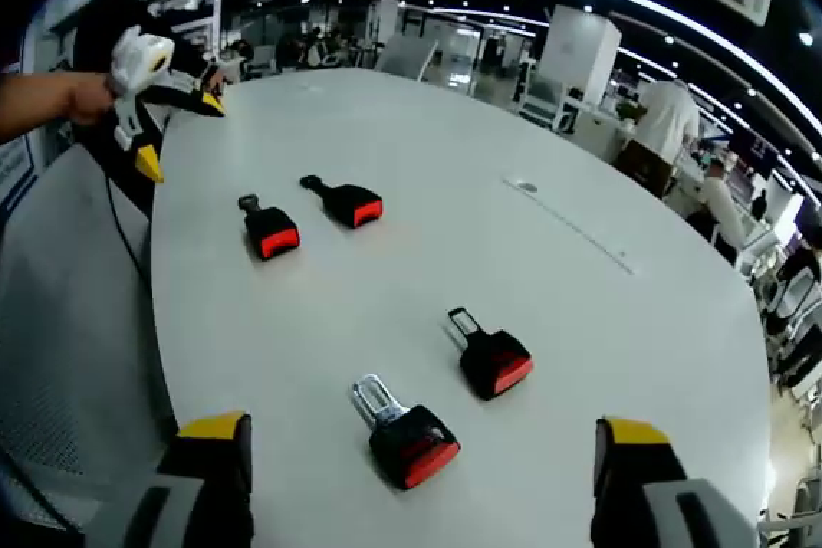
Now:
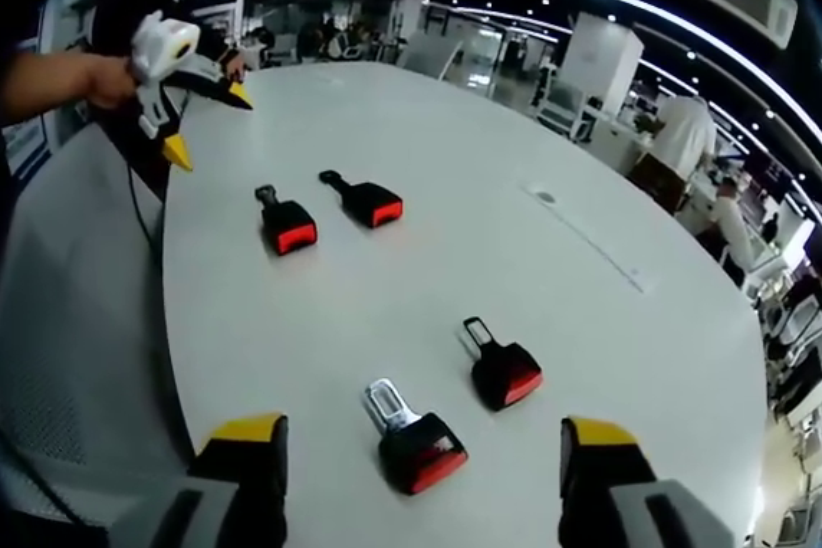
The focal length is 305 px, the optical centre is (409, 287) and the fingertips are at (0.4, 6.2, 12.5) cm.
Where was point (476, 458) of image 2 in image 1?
[468, 448]
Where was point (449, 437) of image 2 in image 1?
[439, 429]
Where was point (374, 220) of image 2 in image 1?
[355, 220]
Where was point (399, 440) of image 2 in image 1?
[388, 434]
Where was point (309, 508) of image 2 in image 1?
[301, 506]
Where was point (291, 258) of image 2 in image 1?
[274, 262]
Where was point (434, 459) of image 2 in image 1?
[426, 451]
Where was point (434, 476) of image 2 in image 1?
[427, 469]
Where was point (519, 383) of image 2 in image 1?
[508, 370]
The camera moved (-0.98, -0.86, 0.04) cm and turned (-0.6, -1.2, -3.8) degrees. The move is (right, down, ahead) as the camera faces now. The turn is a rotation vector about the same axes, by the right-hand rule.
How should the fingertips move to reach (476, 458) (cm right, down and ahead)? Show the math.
In image 1: (468, 448)
Lens distortion: too large to triangulate
Depth by eye ≈ 20.3 cm
Right of the camera ≈ 5.1 cm
Down from the camera ≈ 13.0 cm
From the fingertips = (right, down, depth) − fingertips = (5.1, 13.0, 20.3) − (0.4, 6.2, 12.5) = (4.7, 6.8, 7.8) cm
Between the fingers? no
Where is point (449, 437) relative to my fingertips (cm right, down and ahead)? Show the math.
In image 1: (439, 429)
Lens distortion: too large to triangulate
Depth by eye ≈ 18.6 cm
Right of the camera ≈ 2.7 cm
Down from the camera ≈ 10.1 cm
From the fingertips = (right, down, depth) − fingertips = (2.7, 10.1, 18.6) − (0.4, 6.2, 12.5) = (2.3, 3.9, 6.1) cm
Between the fingers? no
